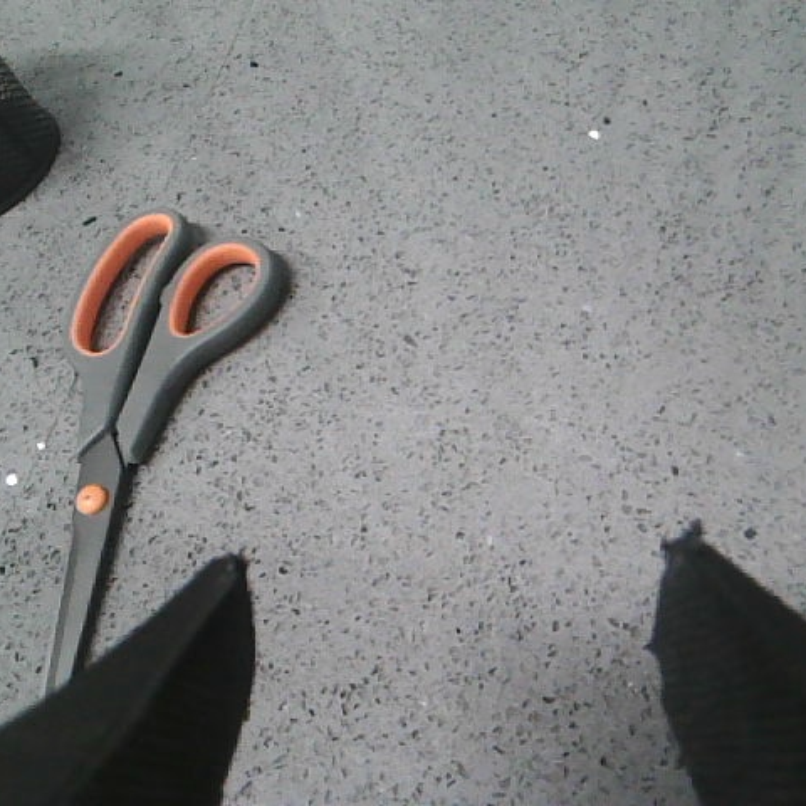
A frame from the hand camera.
Q: What distance along the pointing axis separates the jaws from the scissors, in cm?
A: The scissors is 17.5 centimeters ahead.
Q: Check: the scissors lies to the left of the end effector?
A: Yes
